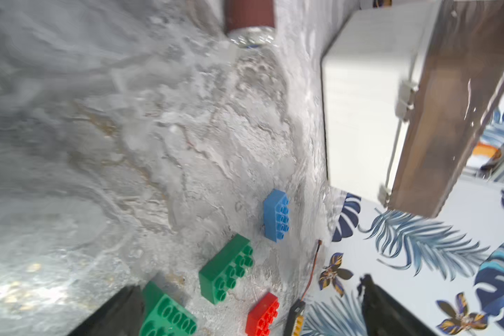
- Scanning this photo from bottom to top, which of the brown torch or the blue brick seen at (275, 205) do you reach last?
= the brown torch
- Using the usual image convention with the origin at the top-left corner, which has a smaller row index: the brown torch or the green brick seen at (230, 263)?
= the brown torch
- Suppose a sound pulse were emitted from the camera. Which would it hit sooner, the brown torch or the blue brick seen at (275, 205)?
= the brown torch
